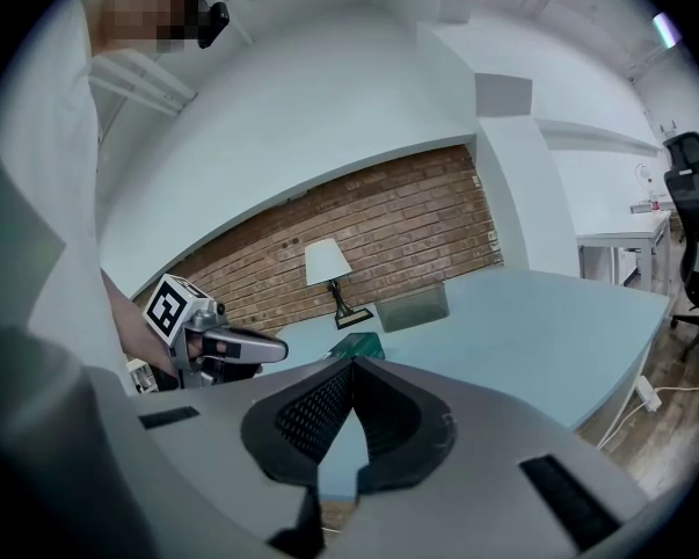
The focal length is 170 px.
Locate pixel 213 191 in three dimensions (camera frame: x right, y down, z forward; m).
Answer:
(-0.797, -0.506, 0.821)

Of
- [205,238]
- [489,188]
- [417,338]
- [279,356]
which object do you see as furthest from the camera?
[205,238]

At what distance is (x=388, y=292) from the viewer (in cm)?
88.5

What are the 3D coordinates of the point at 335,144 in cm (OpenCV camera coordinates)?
(-6.8, -62.3, 69.1)

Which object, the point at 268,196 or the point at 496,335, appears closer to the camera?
the point at 496,335

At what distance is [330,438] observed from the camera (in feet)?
0.254

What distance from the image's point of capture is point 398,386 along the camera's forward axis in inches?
2.65

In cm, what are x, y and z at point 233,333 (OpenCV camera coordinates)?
(-15.6, 7.3, 20.9)

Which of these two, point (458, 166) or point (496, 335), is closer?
point (496, 335)

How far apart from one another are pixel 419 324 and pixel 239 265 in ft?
3.452

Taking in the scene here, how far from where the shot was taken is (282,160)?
0.738 m

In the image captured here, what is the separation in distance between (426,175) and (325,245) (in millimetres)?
624

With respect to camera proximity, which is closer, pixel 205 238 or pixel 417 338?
pixel 417 338

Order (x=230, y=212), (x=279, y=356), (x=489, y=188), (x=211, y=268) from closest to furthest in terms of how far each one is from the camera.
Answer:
(x=279, y=356), (x=489, y=188), (x=230, y=212), (x=211, y=268)

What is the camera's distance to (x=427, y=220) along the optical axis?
807mm

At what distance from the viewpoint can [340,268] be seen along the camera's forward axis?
74.9 cm

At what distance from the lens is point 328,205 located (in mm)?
871

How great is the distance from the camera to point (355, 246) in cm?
88.1

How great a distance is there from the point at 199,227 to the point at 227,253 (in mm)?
237

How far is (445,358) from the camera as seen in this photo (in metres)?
0.309

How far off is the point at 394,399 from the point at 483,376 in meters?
0.278

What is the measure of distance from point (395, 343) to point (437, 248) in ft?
1.941

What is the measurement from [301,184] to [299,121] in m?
0.359
